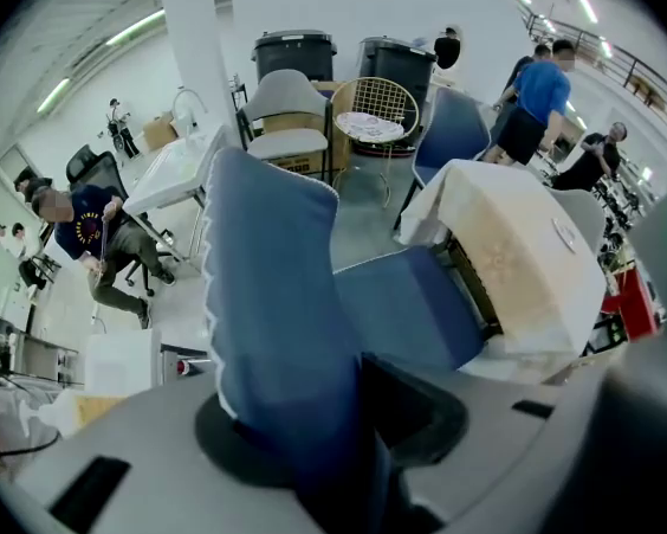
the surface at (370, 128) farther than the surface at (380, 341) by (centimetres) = 51.1
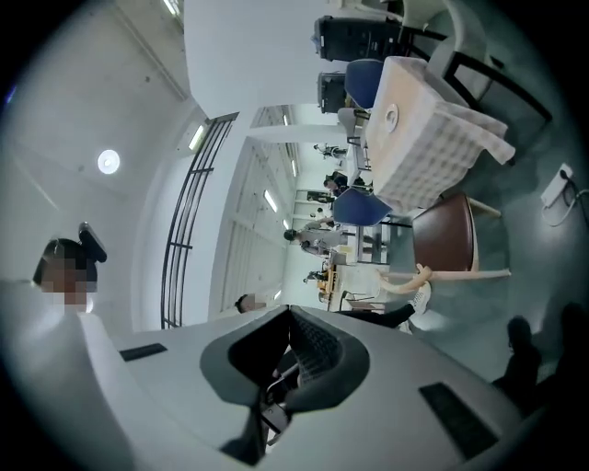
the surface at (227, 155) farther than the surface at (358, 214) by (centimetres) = 84.2
